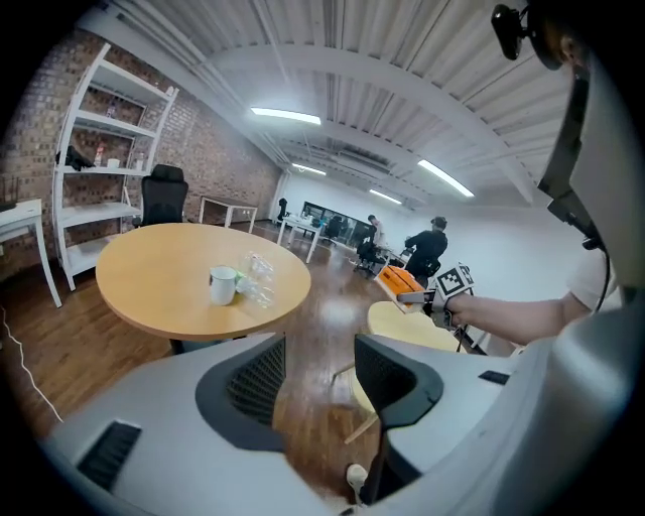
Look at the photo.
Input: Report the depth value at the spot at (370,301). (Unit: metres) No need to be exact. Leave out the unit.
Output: 2.4
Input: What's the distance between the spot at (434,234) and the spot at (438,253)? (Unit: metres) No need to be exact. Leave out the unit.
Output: 0.3
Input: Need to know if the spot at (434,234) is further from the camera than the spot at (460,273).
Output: Yes.
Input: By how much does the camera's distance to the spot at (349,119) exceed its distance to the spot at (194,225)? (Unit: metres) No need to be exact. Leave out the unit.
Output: 1.4
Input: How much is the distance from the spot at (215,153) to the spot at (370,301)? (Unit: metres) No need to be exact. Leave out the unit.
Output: 4.1
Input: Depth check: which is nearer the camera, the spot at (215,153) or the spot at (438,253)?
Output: spot at (438,253)
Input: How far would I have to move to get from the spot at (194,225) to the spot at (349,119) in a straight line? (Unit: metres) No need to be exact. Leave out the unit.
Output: 3.1
